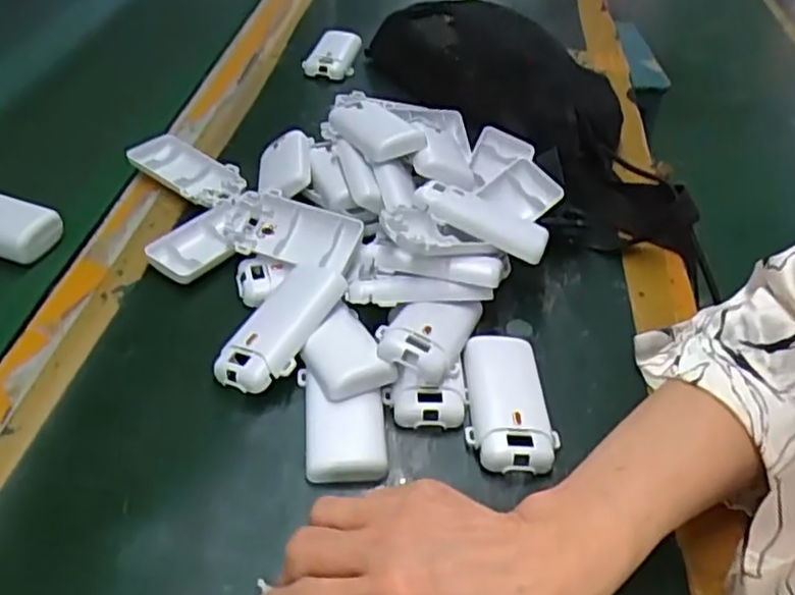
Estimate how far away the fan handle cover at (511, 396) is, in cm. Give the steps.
Edge pixels: (505, 336), (505, 473)
Physical size ≈ 8.0 cm
Apparent size = 473 − 336 = 137 px
Focal length ≈ 690 px
Distance from the camera = focal length × physical size ÷ apparent size = 690 × 8.0 ÷ 137 = 40.3 cm
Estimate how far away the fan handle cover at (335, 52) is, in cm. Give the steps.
Edge pixels: (302, 62), (353, 62)
Physical size ≈ 5.5 cm
Apparent size = 353 − 302 = 51 px
Distance from the camera = focal length × physical size ÷ apparent size = 690 × 5.5 ÷ 51 = 74.4 cm
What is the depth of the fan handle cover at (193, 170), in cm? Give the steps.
Edge pixels: (135, 146), (236, 195)
Physical size ≈ 8.8 cm
Apparent size = √((236 − 135)² + (195 − 146)²) = 112 px
Distance from the camera = focal length × physical size ÷ apparent size = 690 × 8.8 ÷ 112 = 54.2 cm
